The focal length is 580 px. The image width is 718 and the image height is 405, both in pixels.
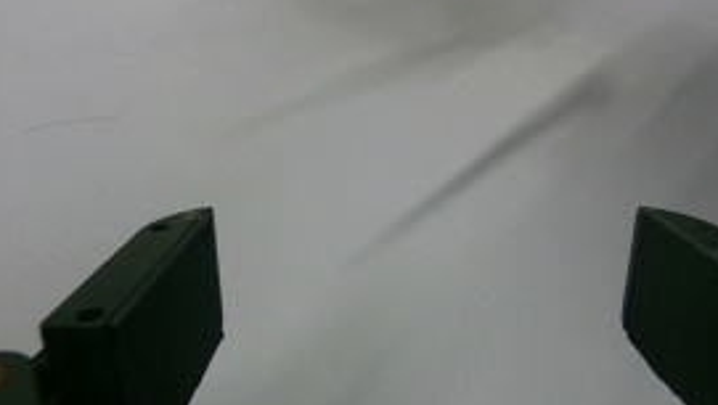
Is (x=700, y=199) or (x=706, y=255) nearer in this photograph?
(x=706, y=255)

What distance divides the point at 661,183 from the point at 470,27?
0.12m

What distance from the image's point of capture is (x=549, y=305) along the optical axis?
196mm

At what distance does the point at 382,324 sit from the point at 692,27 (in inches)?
11.97

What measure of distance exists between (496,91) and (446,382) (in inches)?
5.93

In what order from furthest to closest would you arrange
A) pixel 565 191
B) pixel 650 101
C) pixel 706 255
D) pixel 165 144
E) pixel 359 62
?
pixel 650 101
pixel 359 62
pixel 565 191
pixel 165 144
pixel 706 255

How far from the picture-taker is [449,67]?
275 millimetres

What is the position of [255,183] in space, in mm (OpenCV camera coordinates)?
(-36, -7, 205)

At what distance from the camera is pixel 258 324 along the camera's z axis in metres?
0.17

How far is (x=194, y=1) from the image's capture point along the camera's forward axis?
26.8 cm

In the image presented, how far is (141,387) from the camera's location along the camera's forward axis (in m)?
0.07

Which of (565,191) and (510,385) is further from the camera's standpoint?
(565,191)

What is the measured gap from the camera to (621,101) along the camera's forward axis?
28.5cm

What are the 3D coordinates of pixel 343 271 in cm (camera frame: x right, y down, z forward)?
(-0.5, 2.3, 18.8)

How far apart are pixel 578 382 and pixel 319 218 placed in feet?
0.33

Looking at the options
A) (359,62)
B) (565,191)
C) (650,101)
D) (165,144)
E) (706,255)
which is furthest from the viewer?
(650,101)

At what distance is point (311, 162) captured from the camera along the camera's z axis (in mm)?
217

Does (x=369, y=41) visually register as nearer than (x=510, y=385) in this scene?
No

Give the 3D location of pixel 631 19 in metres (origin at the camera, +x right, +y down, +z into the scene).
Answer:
(0.167, -0.112, 0.343)

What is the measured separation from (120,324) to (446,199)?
164mm

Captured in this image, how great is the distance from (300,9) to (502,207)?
0.464 feet

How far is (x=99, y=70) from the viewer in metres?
0.23

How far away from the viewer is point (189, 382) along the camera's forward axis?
0.09 meters
